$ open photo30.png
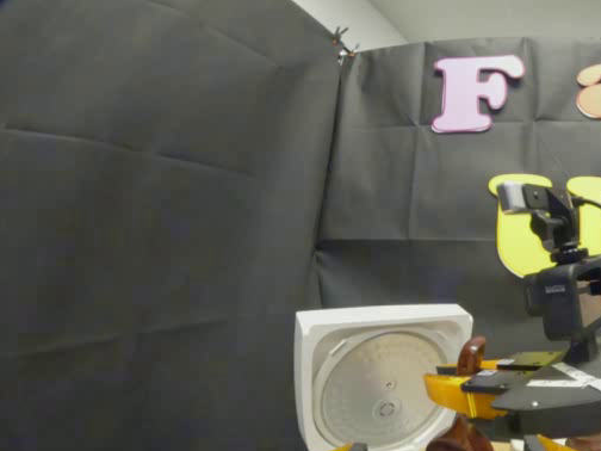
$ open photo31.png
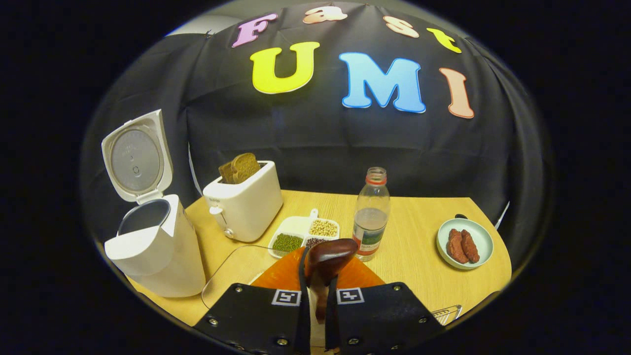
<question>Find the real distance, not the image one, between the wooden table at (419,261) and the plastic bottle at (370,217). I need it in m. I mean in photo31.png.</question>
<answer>~0.200 m.</answer>
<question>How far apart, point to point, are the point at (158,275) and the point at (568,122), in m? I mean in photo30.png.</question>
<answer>~1.188 m.</answer>
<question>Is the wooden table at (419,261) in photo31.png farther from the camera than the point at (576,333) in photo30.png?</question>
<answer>Yes.</answer>
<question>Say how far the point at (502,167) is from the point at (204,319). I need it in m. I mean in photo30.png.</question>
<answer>~0.926 m.</answer>
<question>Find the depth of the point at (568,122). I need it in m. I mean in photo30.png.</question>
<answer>~0.892 m.</answer>
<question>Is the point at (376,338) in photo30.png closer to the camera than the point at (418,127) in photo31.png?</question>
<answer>Yes.</answer>
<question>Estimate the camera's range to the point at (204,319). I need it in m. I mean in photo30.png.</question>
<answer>~0.886 m.</answer>
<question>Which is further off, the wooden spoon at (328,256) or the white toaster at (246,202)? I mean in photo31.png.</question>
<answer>The white toaster.</answer>
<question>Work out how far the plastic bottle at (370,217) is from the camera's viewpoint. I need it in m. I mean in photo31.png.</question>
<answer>~0.237 m.</answer>
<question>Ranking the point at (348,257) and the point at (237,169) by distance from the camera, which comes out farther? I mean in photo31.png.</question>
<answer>The point at (237,169).</answer>
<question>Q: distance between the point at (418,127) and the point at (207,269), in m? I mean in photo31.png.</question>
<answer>~0.831 m.</answer>
